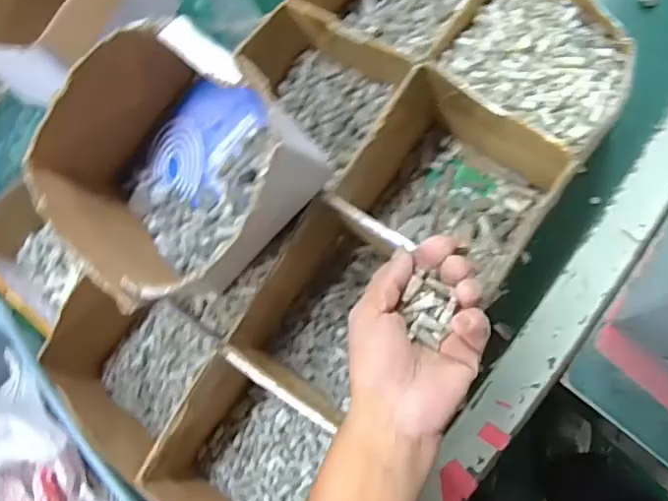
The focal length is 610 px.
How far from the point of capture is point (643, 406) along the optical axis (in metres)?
0.459

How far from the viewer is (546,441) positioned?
1.044m

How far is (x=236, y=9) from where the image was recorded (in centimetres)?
51.9

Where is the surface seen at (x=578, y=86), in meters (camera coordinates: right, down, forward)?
(0.179, -0.127, 0.418)

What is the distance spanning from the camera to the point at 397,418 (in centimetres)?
30.5

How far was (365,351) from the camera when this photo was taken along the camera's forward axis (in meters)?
0.322

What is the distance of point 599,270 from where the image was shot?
479 millimetres

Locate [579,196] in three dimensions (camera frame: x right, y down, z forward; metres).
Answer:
(0.216, -0.052, 0.509)

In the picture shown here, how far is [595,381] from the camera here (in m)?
0.472

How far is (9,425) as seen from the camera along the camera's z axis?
1.413 feet

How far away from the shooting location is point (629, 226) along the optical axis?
47.7 centimetres

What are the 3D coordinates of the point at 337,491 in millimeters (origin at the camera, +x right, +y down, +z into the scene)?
(0, 129, 311)
